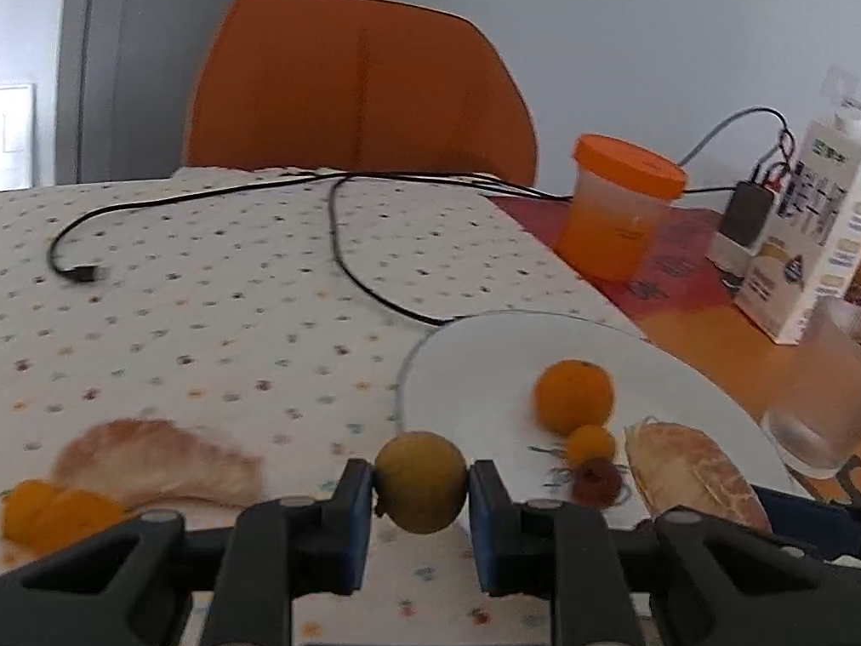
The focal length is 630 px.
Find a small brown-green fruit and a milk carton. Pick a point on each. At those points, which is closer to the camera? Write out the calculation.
Small brown-green fruit: at (419, 469), depth ≈ 14.2 cm
Milk carton: at (816, 234), depth ≈ 46.8 cm
Depths: 14.2 < 46.8
Closer to the camera: small brown-green fruit
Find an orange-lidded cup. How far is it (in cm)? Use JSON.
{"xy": [627, 185], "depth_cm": 48.0}
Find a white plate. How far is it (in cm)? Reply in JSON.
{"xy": [466, 385], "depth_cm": 31.5}
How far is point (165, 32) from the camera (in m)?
1.420
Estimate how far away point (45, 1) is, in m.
1.212
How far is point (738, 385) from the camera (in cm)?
43.7
